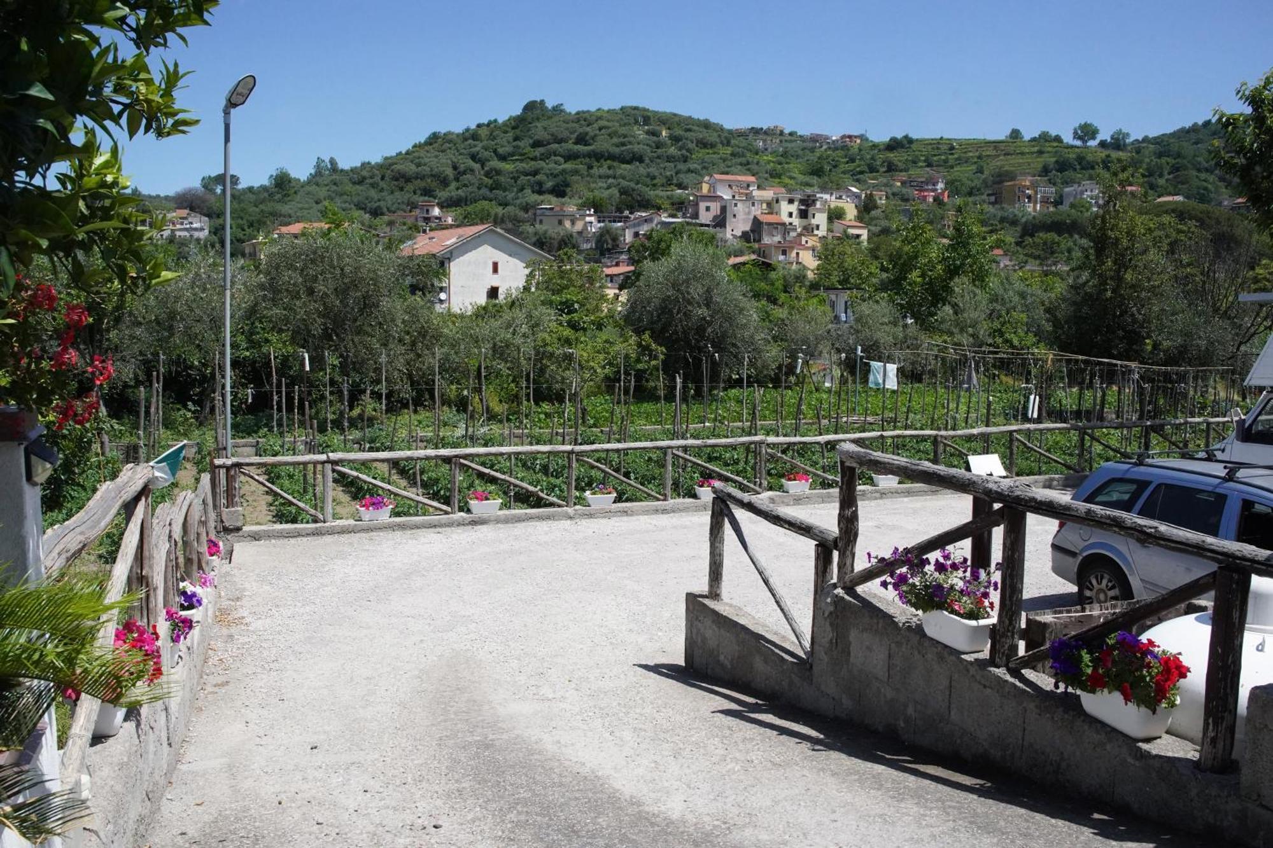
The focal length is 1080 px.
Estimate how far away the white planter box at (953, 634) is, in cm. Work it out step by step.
Edges: (921, 624), (990, 633)
Physical span ≈ 37.0 cm
Span in the image = sqrt((990 - 921)^2 + (633 - 624)^2) = 70 px
Depth = focal length * physical span / span in the image = 1080 * 37.0 / 70 = 570.9 cm
